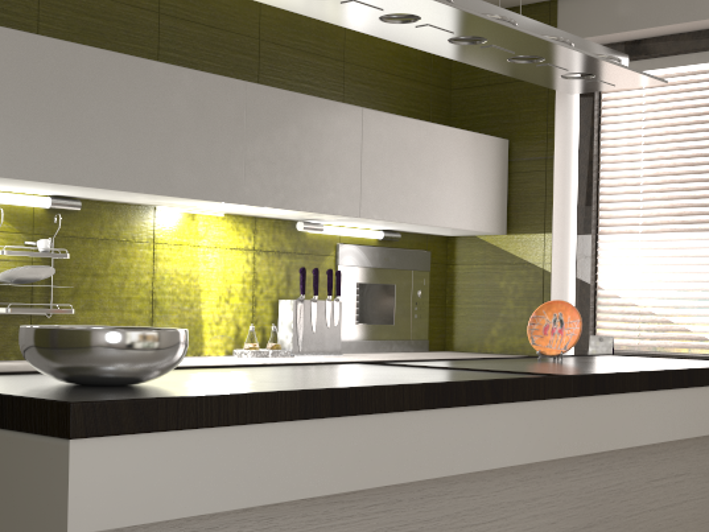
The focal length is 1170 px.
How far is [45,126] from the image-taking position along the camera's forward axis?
3424mm

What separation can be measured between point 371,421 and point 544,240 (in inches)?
125

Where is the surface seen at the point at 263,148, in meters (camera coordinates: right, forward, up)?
(-0.32, 4.15, 0.42)

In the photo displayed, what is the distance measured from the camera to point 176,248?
14.0 feet

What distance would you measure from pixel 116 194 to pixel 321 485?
1.90 meters

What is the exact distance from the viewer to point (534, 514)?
3.09 metres

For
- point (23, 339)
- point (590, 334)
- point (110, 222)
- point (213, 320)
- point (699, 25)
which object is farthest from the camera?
point (590, 334)

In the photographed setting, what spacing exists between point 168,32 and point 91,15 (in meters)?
0.35

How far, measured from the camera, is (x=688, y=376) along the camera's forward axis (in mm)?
3328

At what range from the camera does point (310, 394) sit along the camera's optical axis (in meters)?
2.09

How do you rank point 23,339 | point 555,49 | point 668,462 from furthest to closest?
point 668,462, point 555,49, point 23,339

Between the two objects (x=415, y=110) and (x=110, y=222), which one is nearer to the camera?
(x=110, y=222)

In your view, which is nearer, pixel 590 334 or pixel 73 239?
pixel 73 239

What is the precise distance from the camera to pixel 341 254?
16.3ft

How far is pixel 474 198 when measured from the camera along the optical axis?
5.19m

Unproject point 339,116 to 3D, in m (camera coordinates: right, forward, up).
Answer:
(-0.06, 4.48, 0.57)

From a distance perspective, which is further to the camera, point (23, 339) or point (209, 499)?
point (23, 339)

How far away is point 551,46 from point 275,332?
1785 mm

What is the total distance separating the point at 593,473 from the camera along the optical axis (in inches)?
132

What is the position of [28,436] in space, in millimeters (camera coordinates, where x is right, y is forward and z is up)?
(-496, 1749, -259)

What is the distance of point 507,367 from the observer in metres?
3.21

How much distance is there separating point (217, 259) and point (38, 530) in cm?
274

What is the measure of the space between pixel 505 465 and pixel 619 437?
21.3 inches
